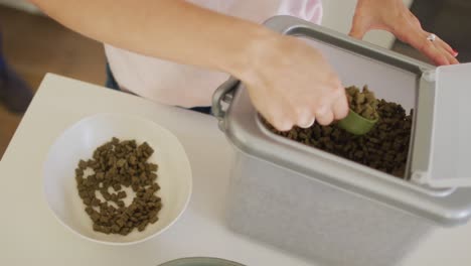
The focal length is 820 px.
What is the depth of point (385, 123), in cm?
94.5
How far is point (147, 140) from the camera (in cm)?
109.6
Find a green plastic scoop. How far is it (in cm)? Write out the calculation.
Position in the image: (356, 124)
Opposite edges: (337, 122), (373, 125)
Span in the image = √((373 - 337)² + (125 - 122)²) = 36 px
Actual span ≈ 4.0 cm
Depth = focal length · actual span / span in the image = 820 · 4.0 / 36 = 91.1 cm
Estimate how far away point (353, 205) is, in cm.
89.0
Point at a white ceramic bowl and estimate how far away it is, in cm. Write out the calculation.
Position in the image: (85, 149)
Opposite edges: (43, 172), (190, 172)
Span in the image = 190 - 43 = 147 px
Actual span ≈ 19.0 cm
Depth = focal length · actual span / span in the image = 820 · 19.0 / 147 = 106.0 cm
